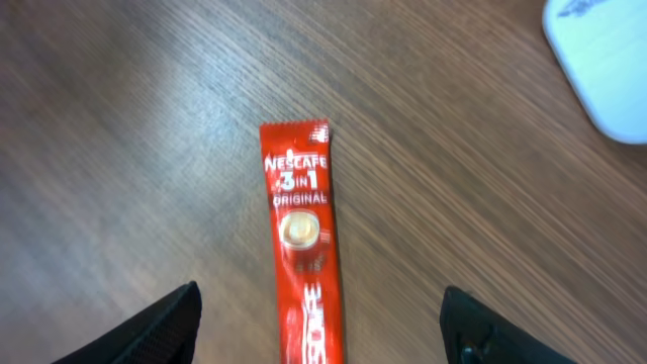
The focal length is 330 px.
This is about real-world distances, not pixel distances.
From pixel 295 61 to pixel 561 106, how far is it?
5.73 inches

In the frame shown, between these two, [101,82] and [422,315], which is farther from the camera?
[101,82]

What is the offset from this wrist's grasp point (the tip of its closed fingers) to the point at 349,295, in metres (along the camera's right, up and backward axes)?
(0.014, -0.020, -0.061)

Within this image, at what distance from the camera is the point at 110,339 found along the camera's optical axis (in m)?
0.062

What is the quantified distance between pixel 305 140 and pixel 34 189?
0.141 meters

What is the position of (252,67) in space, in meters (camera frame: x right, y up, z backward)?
(-0.037, 0.062, -0.179)

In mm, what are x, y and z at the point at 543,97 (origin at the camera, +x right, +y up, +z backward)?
(120, 45, -176)

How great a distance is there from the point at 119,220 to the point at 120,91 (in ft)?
0.230

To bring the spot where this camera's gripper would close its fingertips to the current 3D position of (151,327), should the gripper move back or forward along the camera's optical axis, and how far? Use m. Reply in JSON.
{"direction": "back", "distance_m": 0.026}

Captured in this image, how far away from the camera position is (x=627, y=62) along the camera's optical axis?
0.147 metres

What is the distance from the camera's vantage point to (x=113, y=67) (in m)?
0.179

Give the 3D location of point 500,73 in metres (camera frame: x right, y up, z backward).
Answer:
(0.099, 0.059, -0.178)

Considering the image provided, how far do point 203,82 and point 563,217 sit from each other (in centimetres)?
19.9

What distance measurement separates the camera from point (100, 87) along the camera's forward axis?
176 millimetres

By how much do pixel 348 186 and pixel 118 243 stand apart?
11.7 cm

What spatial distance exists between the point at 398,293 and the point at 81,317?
151mm

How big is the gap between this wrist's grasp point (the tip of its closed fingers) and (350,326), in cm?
6.9

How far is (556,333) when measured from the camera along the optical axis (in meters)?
0.153

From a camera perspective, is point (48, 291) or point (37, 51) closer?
point (48, 291)

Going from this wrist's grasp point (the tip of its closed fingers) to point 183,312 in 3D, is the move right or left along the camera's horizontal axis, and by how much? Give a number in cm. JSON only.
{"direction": "left", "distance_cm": 3.5}

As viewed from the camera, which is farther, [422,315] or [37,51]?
[37,51]

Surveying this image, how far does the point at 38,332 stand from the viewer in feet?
0.500

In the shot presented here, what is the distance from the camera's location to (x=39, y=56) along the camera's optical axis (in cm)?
18.0

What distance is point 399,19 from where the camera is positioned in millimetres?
185

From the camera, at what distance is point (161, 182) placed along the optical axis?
0.166 meters
